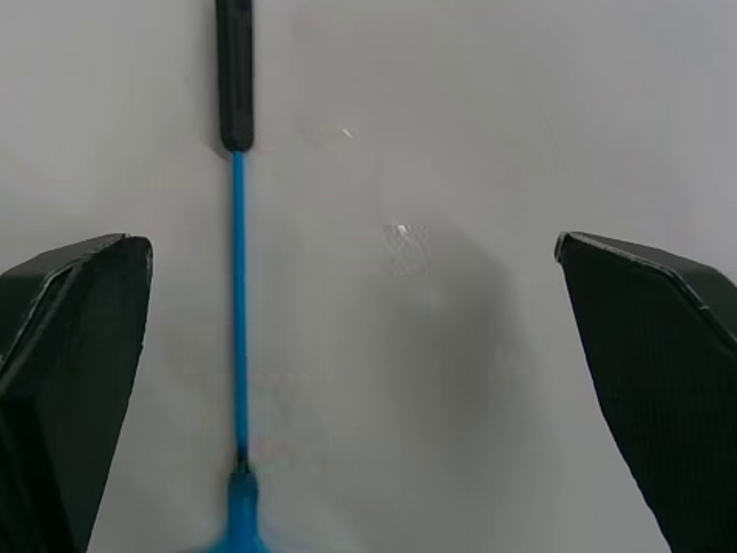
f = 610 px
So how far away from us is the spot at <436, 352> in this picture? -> about 0.112 m
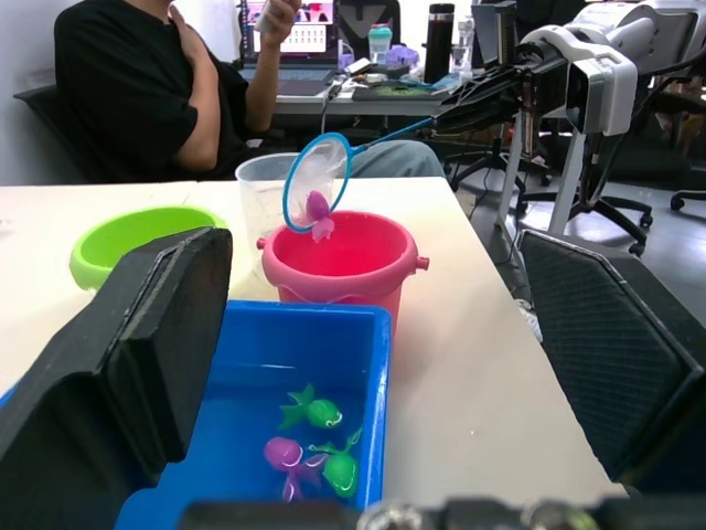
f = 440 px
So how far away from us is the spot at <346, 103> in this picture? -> about 1.107 m
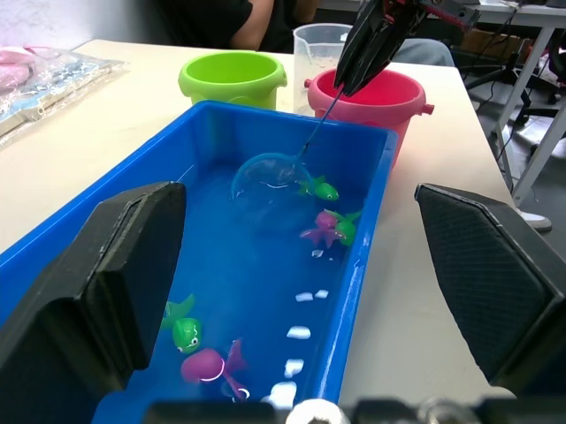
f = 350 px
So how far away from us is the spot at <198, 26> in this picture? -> about 0.855 m
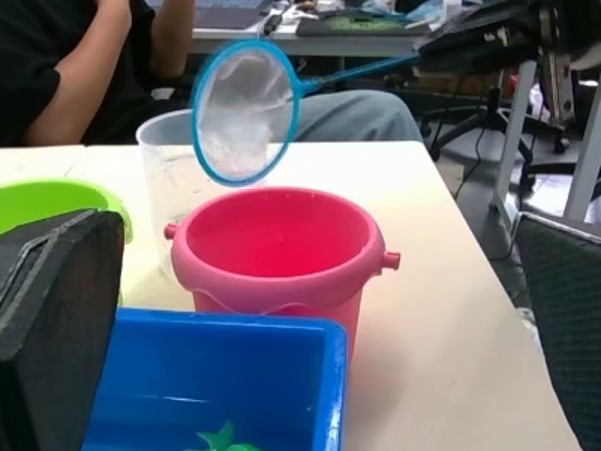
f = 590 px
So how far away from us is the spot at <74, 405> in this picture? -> about 0.072 m
